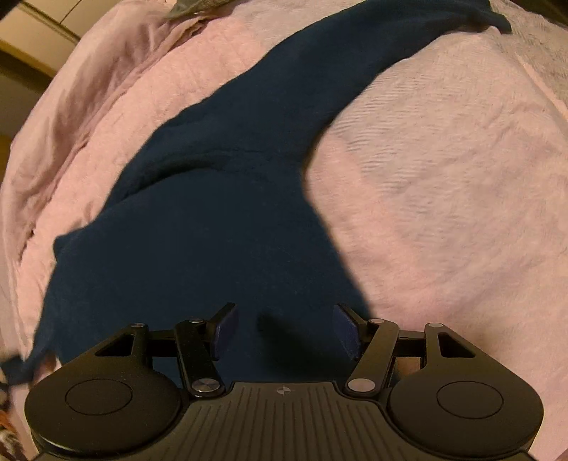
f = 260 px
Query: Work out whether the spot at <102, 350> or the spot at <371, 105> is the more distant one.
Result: the spot at <371, 105>
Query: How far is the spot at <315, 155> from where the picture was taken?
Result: about 22.4 centimeters
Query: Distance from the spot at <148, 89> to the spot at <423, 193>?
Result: about 44.8 centimeters
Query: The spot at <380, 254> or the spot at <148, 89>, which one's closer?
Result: the spot at <380, 254>
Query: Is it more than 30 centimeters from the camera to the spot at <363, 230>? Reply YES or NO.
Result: NO
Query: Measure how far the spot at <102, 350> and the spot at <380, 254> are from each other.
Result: about 18.5 centimeters
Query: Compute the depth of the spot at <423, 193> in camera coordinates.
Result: about 18.4 centimeters
